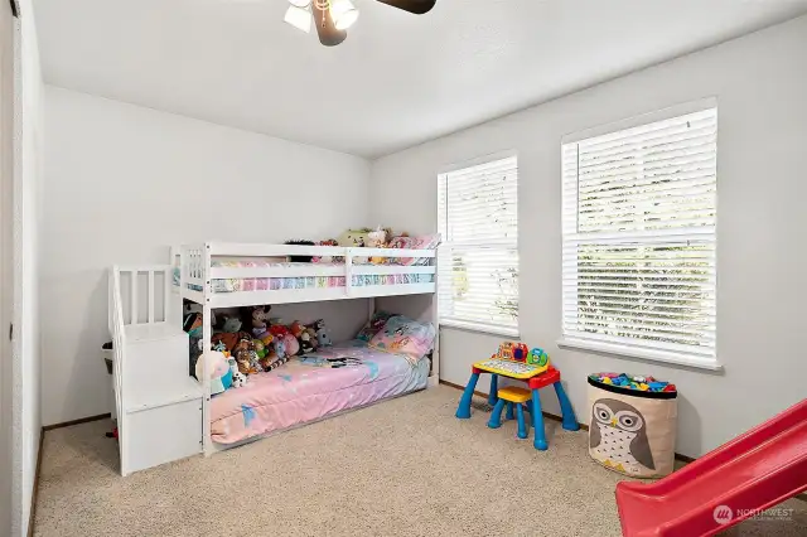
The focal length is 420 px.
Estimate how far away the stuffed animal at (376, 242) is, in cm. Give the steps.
Edge pixels: (377, 227), (375, 264)
True size ≈ 36.2 cm
Size in the image = √((377 - 375)² + (264 - 227)²) = 37 px
Distance = focal length × true size / size in the image = 420 × 36.2 / 37 = 410.9 cm
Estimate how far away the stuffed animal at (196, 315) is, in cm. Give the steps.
Edge pixels: (196, 302), (196, 335)
True size ≈ 24.1 cm
Size in the image = 335 - 302 = 33 px
Distance = focal length × true size / size in the image = 420 × 24.1 / 33 = 306.7 cm
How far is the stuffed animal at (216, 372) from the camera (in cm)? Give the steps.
Edge pixels: (213, 350), (213, 394)
True size ≈ 27.9 cm
Size in the image = 394 - 350 = 44 px
Distance = focal length × true size / size in the image = 420 × 27.9 / 44 = 266.3 cm
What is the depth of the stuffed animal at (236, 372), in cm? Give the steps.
Edge pixels: (232, 356), (237, 387)
True size ≈ 21.2 cm
Size in the image = √((237 - 232)² + (387 - 356)²) = 31 px
Distance = focal length × true size / size in the image = 420 × 21.2 / 31 = 287.2 cm
